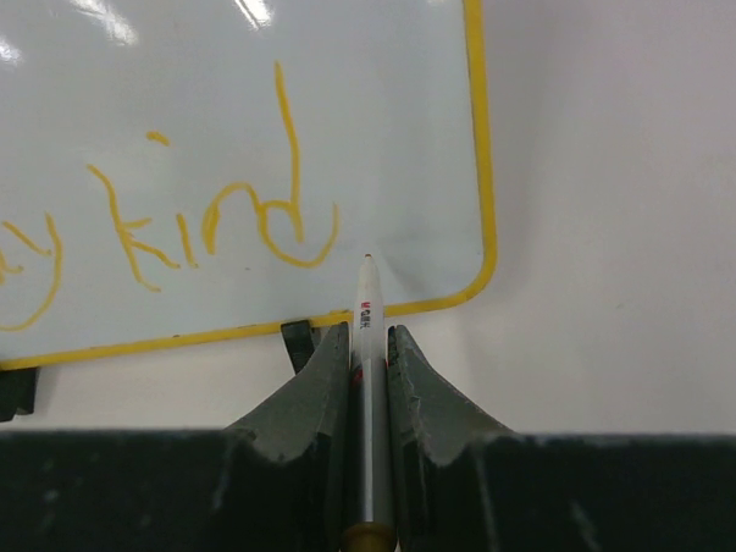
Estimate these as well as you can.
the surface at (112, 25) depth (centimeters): 18.6
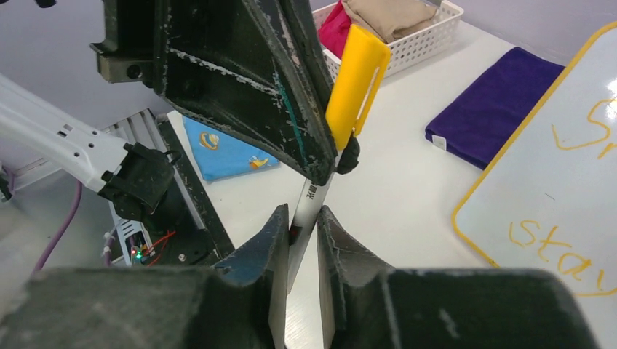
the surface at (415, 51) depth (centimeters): 63.9
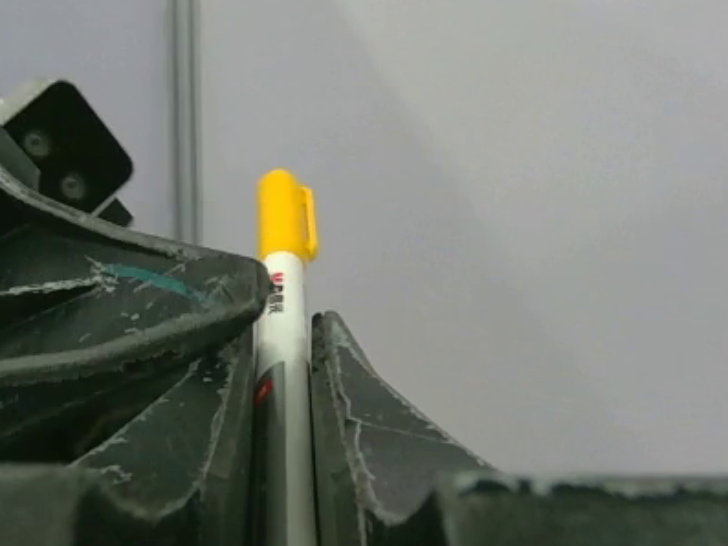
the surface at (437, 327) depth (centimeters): 85.7
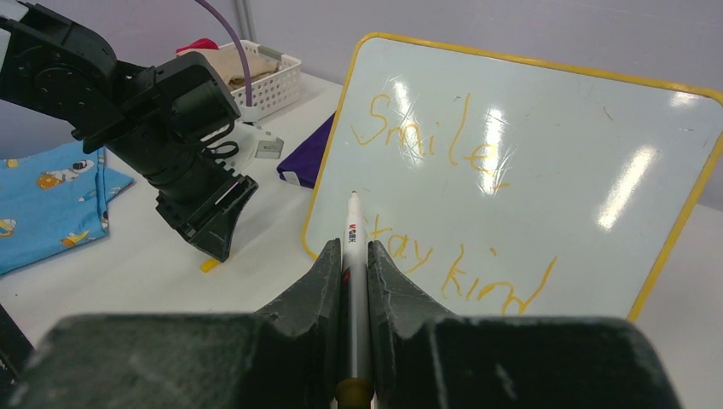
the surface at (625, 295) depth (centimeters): 30.8
